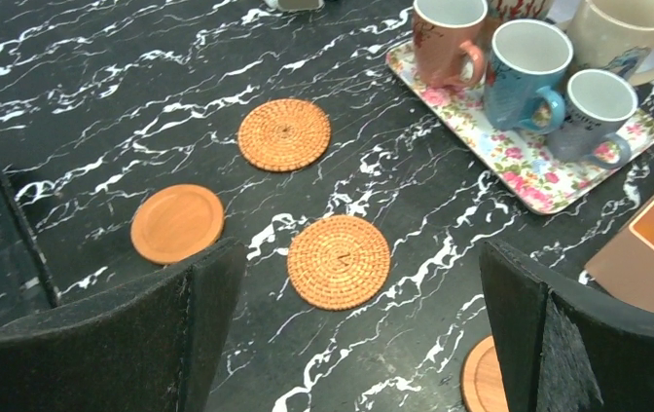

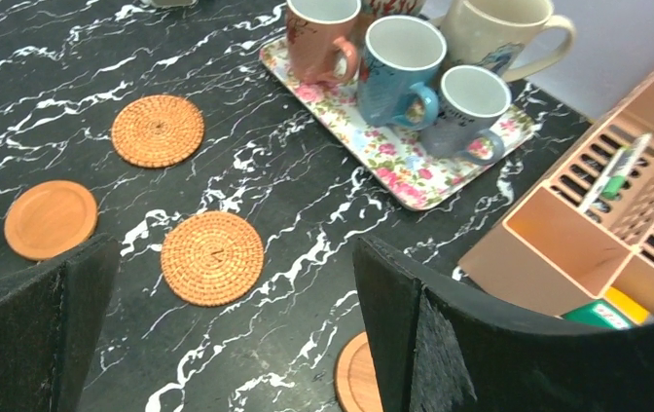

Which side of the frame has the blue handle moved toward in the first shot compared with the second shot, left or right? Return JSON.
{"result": "right"}
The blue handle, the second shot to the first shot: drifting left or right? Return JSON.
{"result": "right"}
